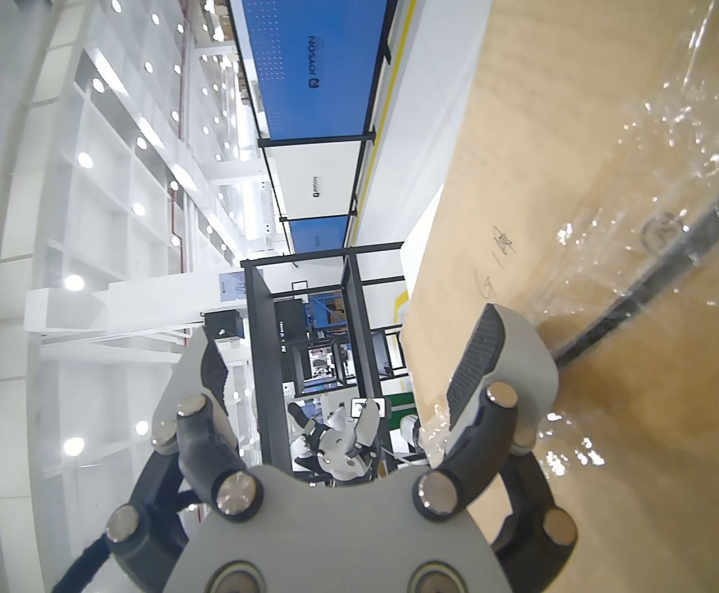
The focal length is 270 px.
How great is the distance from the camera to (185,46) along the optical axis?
4.470m

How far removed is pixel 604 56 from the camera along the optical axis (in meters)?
0.062

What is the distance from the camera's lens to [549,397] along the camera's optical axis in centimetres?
7.5

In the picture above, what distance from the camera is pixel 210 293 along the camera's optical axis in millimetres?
3543

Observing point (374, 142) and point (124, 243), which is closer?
point (374, 142)

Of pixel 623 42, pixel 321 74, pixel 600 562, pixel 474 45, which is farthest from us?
pixel 321 74

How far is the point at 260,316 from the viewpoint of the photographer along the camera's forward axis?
2.845 feet

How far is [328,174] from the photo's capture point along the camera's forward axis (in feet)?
10.455

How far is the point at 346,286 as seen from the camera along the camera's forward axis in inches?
45.38

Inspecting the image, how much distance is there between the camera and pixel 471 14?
1.139m

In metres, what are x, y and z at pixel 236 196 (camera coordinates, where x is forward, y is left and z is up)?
(5.460, 2.461, 2.073)

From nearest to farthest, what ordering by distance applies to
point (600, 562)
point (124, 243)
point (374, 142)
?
point (600, 562) < point (374, 142) < point (124, 243)

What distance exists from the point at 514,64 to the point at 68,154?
460.4cm

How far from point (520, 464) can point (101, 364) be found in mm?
4409

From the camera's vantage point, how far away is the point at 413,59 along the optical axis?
1.737 m

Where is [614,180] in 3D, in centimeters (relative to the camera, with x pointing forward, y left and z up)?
(6.8, -7.0, 3.2)

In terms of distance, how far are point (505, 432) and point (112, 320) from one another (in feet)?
14.079

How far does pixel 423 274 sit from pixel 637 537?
6.66 inches

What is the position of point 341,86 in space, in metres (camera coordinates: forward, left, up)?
(2.214, 0.120, 1.809)

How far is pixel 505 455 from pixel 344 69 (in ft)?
9.048

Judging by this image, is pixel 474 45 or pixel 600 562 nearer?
pixel 600 562

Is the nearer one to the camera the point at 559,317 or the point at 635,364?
the point at 635,364

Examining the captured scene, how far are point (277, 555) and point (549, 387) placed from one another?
7.7cm
